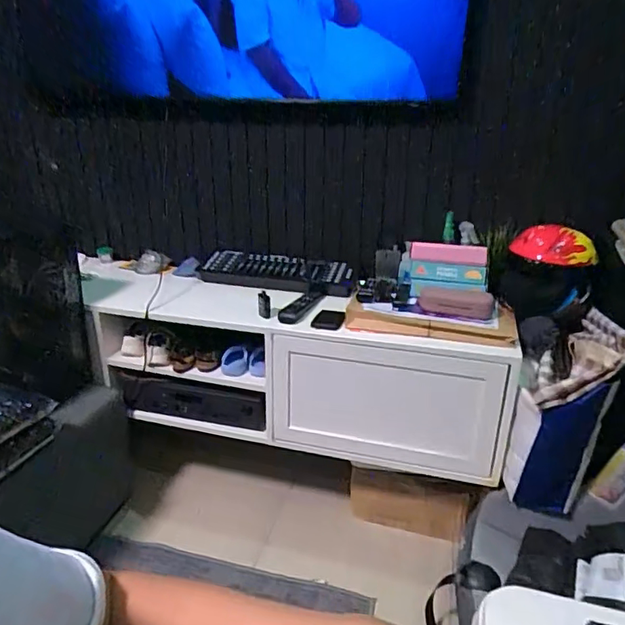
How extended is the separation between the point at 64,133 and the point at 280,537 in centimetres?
142.9

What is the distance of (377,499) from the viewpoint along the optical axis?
1.48m

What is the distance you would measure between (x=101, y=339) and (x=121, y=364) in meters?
0.09

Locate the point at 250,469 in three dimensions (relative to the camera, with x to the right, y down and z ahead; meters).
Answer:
(-0.202, 0.510, 1.627)

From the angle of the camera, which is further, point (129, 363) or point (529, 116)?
point (129, 363)

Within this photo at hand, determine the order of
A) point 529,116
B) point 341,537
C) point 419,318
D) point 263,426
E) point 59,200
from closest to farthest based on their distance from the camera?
1. point 529,116
2. point 419,318
3. point 263,426
4. point 341,537
5. point 59,200

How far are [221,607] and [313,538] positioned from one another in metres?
1.26

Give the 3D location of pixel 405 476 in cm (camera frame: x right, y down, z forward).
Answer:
(26.5, 46.6, 142.5)

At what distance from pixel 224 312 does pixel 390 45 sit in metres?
0.71

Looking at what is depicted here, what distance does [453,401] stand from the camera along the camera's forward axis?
113.6 centimetres

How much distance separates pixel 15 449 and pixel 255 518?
0.79 metres

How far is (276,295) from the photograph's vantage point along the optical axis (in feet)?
4.59

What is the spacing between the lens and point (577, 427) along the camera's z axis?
1.05 m

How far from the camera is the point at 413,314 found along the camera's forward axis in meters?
1.16

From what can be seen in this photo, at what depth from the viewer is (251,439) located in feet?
4.47

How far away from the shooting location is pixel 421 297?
1183mm

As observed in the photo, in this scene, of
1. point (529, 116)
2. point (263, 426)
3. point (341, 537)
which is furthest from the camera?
point (341, 537)

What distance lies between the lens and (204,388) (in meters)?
1.33

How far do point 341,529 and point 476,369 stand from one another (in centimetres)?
73.4

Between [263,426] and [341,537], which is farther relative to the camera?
[341,537]

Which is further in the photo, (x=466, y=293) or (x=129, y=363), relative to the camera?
(x=129, y=363)

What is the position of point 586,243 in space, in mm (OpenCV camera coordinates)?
(604, -153, 1105)

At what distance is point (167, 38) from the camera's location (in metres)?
1.39
